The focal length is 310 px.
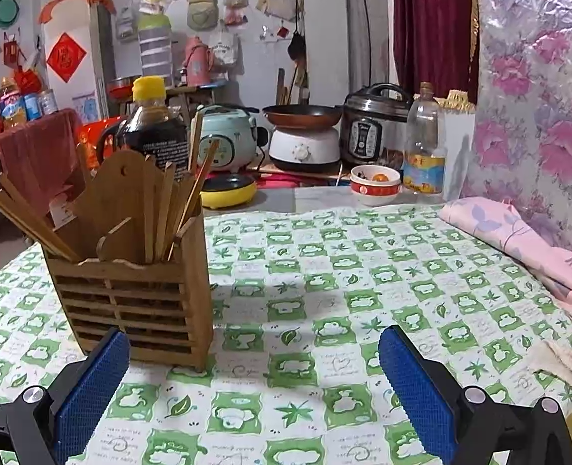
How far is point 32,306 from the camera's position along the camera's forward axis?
31.9cm

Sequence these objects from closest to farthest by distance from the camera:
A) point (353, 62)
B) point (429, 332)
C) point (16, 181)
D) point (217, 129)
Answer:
point (429, 332), point (217, 129), point (16, 181), point (353, 62)

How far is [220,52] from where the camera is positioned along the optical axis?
1996 millimetres

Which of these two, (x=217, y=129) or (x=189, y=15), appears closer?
(x=217, y=129)

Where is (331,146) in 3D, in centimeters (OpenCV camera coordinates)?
(14.3, -26.3, 91.6)

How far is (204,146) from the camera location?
0.902 meters

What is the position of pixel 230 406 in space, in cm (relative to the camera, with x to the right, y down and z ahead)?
(-4.4, 14.7, 22.7)

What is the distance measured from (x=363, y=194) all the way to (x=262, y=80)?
195.5cm

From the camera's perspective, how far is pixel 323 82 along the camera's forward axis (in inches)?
82.09

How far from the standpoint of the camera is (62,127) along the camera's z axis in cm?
157.5

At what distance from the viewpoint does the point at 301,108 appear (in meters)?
1.027

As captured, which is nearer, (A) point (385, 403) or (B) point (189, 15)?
(A) point (385, 403)

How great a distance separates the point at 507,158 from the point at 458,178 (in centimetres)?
25.5

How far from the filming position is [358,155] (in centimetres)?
90.8

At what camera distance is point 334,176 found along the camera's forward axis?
0.930 meters

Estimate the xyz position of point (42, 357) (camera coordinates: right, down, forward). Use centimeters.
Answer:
(-26.8, 13.9, 24.1)

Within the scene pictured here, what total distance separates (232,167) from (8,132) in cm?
135.7

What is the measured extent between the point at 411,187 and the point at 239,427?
670 mm

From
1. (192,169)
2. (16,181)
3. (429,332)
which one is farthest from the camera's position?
(16,181)

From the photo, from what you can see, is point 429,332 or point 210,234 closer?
point 429,332

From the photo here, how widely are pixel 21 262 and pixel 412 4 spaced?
53.10 inches

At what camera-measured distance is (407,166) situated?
2.340ft

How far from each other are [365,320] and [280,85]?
2.305 meters
